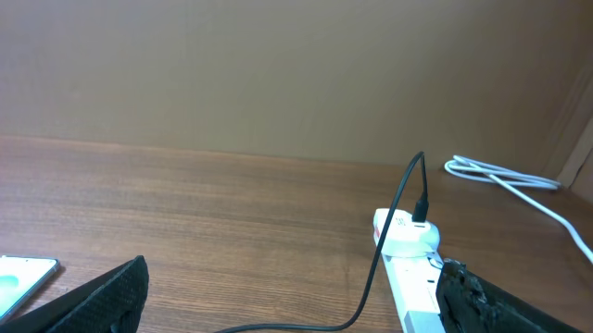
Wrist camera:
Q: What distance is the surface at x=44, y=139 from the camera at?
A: Around 25.3 inches
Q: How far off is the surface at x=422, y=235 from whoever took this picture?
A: Around 13.3 inches
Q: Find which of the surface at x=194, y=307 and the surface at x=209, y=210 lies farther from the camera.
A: The surface at x=209, y=210
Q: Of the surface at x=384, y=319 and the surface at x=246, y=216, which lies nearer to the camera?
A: The surface at x=384, y=319
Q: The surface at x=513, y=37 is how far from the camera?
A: Around 21.2 inches
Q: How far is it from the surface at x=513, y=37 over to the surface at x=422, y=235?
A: Around 17.7 inches
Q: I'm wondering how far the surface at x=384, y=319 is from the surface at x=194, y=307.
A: Around 7.5 inches
